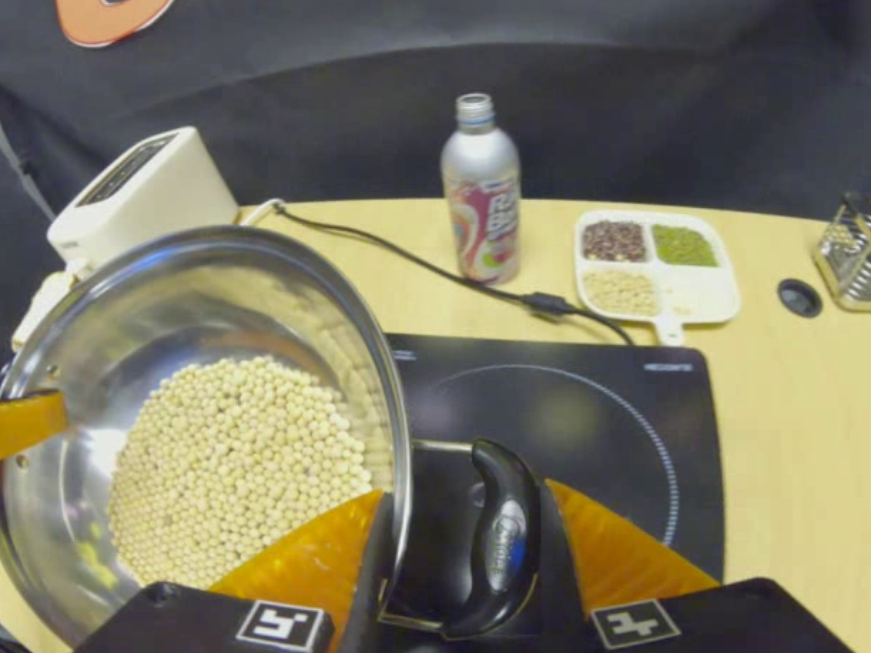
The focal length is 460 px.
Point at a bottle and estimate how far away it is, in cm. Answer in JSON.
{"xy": [479, 163], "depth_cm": 33.8}
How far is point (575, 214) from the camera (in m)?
0.50
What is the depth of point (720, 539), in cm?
20.8
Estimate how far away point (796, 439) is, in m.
0.27
